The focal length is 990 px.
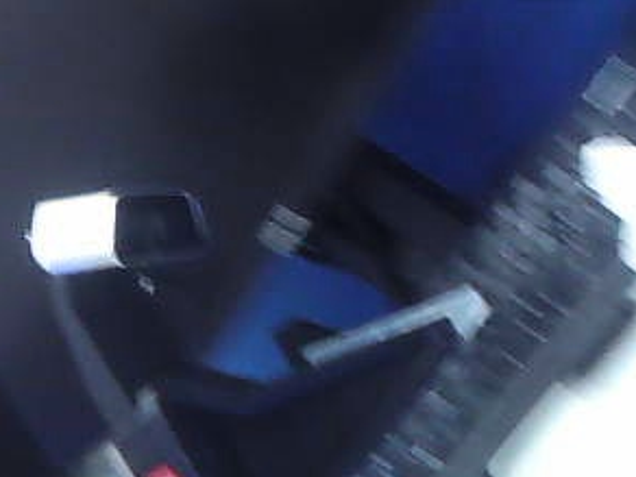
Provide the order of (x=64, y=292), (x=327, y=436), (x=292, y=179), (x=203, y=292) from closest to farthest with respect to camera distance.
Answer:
(x=327, y=436) → (x=64, y=292) → (x=292, y=179) → (x=203, y=292)

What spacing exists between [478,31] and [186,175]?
0.708ft

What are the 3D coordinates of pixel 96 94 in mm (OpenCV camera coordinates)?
(-116, -76, 538)

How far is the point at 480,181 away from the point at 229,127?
221 mm

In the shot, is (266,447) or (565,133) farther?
(565,133)

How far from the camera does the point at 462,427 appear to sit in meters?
0.48

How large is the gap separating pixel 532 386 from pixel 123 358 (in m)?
0.22

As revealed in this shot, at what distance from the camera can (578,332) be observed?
43.1 cm

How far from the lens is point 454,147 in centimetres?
67.9

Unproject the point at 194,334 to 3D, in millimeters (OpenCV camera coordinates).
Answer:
(-74, 58, 618)

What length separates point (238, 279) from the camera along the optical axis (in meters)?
0.59

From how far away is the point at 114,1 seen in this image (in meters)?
0.51

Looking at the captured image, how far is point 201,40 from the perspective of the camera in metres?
0.52

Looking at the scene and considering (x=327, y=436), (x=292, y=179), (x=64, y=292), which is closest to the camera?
(x=327, y=436)

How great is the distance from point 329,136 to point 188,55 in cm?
8.4

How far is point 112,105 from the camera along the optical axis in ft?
1.78

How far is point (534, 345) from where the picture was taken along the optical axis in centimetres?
45.4

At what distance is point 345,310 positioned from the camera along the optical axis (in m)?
0.76

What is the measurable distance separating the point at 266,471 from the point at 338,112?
27.2cm

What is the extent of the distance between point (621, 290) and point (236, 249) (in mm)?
244

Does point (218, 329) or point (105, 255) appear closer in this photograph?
point (105, 255)

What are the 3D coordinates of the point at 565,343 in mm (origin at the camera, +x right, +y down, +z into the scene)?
(111, 47, 437)

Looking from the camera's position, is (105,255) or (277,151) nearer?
(105,255)
